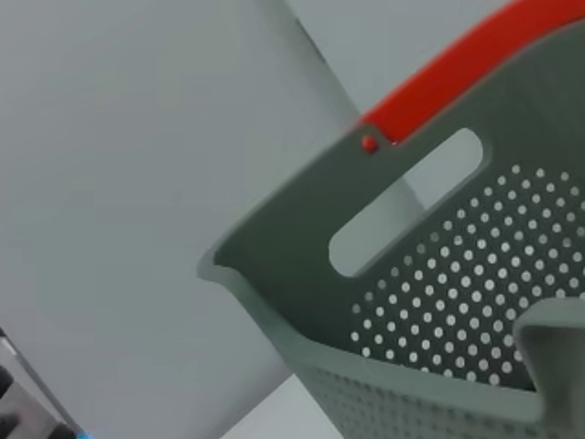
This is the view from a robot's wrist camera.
Along the viewing direction, how far away is the surface at (x=255, y=139)? Round it.
88 cm.
How far into the scene is the surface at (x=165, y=15), counting from the camera? Round it.
85 cm.
Do you think the surface at (x=127, y=214) or the surface at (x=483, y=377) is closer to the camera?
The surface at (x=483, y=377).
How far from the camera would you say the surface at (x=342, y=401) is? Round it.
47 cm.
Tell me how far it is between the surface at (x=255, y=139) and the surface at (x=342, y=401). Round it.
43 cm.
From the viewpoint of this shot, is the surface at (x=187, y=342) under 120 cm away?
Yep.
